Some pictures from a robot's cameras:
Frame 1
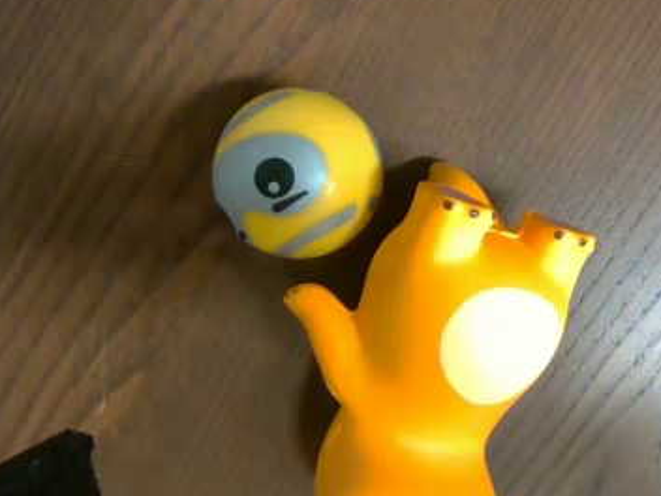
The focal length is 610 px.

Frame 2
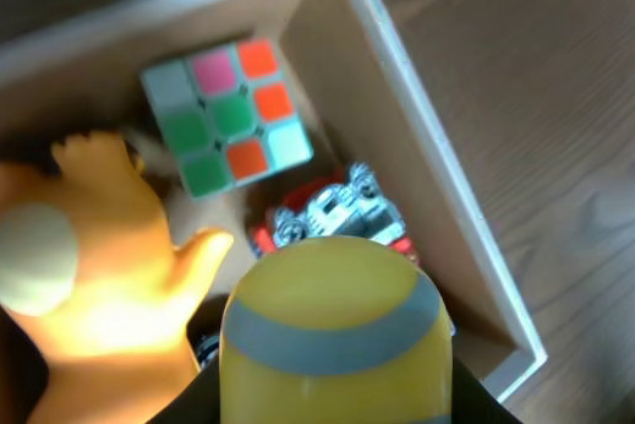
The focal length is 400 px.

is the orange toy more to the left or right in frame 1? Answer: right
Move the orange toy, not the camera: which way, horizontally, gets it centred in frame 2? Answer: right
